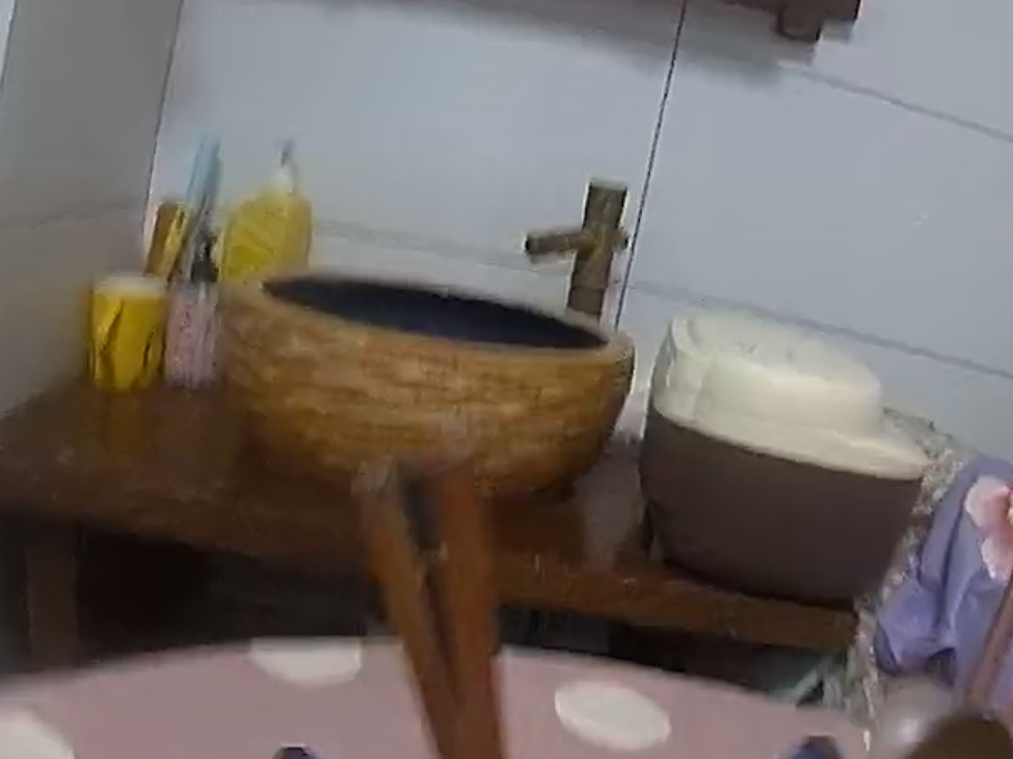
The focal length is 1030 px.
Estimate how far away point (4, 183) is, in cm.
78.8
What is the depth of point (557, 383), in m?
0.836
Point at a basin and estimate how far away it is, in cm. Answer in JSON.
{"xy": [346, 370], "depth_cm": 79.2}
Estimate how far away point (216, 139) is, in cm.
111.1
